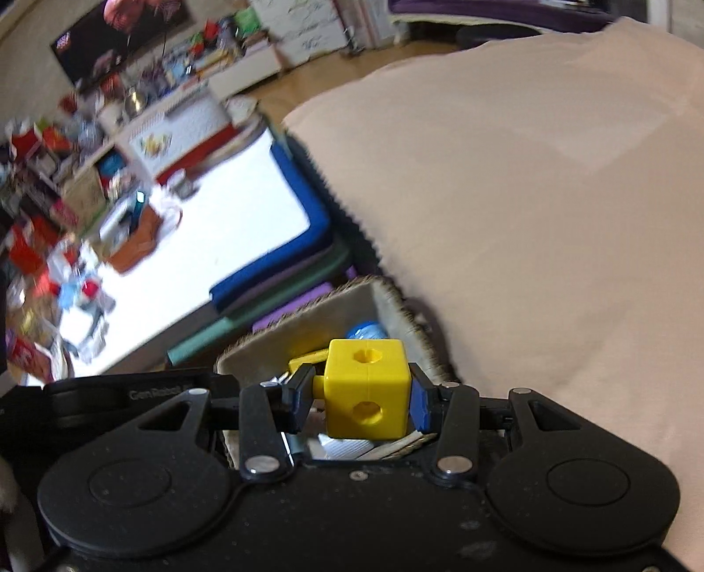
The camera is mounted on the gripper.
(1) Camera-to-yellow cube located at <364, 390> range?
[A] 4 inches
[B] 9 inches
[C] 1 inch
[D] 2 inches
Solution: A
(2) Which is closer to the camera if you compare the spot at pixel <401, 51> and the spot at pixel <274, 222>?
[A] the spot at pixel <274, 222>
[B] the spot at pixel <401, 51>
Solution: A
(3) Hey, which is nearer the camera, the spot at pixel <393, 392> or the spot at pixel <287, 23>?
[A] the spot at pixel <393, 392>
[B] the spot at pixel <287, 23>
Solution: A
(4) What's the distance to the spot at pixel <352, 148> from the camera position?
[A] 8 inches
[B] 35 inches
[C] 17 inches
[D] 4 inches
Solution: C
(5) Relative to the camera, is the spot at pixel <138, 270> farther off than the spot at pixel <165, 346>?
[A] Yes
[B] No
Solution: A
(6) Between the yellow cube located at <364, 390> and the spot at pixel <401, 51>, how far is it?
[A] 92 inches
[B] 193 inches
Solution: A
